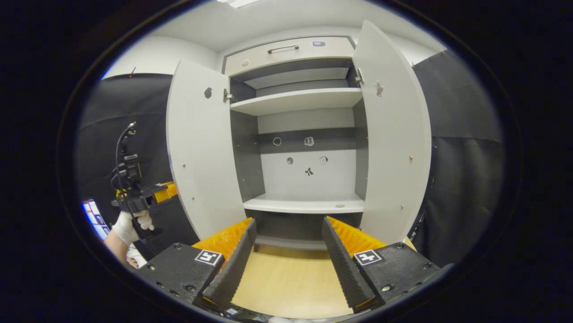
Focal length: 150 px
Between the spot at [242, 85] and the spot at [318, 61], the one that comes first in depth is the spot at [318, 61].
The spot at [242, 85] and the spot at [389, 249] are 45.2 cm apart.
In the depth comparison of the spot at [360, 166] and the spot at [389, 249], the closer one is the spot at [389, 249].
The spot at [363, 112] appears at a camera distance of 25.8 cm.
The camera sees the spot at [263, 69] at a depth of 25.9 cm.
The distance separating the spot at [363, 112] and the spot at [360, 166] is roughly 16.3 cm.
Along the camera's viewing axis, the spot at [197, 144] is 21.5 cm out.
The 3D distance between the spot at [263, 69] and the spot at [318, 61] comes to 12.9 cm.
